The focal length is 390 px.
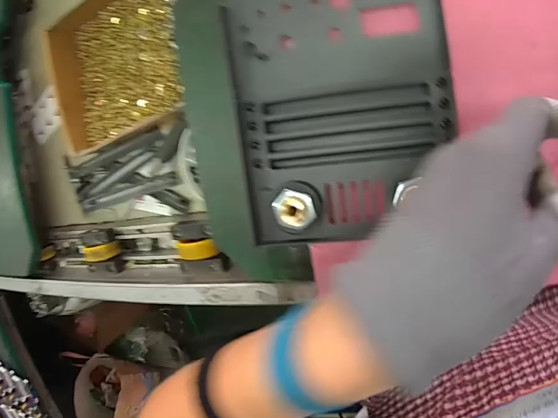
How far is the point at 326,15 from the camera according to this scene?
0.242m

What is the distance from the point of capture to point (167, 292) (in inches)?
14.59

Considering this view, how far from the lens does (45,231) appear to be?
1.524ft

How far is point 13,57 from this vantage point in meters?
0.470

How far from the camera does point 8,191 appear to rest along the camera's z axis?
16.35 inches

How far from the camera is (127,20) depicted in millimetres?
382

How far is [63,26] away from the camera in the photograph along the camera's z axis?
37.4cm

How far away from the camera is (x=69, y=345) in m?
0.924

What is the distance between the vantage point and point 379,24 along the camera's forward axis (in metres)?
0.235
